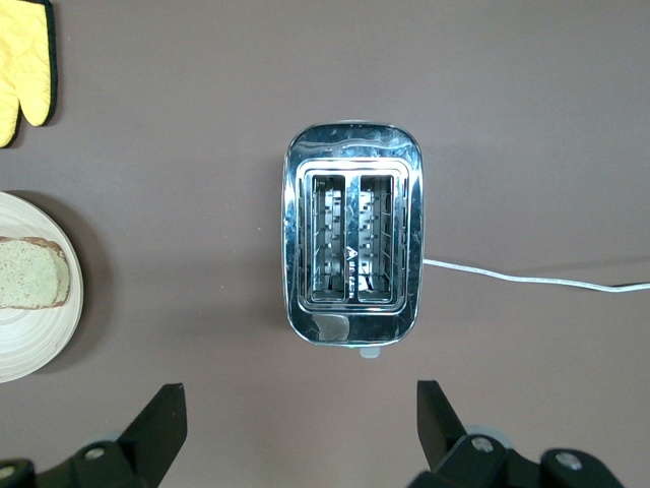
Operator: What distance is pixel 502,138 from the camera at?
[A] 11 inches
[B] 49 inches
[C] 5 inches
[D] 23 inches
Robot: [D]
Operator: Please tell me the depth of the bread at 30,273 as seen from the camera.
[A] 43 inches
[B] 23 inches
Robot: [B]
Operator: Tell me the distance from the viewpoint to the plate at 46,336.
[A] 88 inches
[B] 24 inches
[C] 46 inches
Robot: [B]
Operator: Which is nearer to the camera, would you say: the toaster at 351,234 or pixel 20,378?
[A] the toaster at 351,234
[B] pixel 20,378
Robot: [A]
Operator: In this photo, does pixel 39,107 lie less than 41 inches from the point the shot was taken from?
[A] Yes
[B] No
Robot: [A]
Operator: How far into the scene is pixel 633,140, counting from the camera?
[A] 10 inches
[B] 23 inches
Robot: [B]
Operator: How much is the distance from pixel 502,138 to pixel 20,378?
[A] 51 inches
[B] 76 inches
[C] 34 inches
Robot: [C]
